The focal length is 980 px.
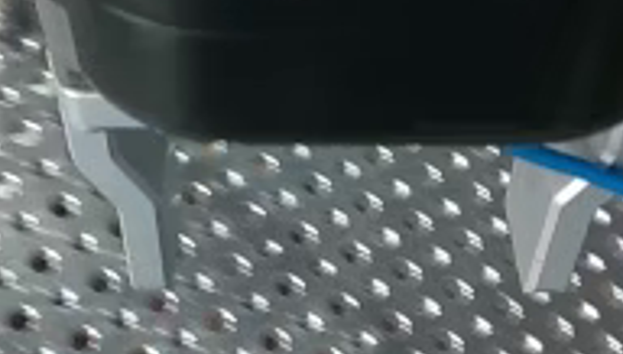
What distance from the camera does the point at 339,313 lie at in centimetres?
34.4

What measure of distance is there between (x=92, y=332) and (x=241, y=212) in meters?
0.066

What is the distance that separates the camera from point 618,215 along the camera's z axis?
15.28 inches

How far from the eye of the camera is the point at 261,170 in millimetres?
351

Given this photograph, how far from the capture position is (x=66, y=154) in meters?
0.330

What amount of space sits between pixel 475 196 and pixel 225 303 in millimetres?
107

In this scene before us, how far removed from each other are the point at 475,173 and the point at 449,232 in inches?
1.09

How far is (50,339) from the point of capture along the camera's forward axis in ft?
1.004

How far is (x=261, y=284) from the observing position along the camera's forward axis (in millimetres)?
334

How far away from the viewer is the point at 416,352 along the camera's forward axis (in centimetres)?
34.3

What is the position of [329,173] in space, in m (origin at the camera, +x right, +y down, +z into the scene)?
(0.006, -0.001, 0.357)

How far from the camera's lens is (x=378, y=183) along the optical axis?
36.2cm

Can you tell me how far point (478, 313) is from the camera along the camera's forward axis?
1.162 ft

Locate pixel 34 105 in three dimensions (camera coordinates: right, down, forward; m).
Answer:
(-0.094, -0.024, 0.332)

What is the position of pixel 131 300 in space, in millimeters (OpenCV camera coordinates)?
(-59, 40, 318)
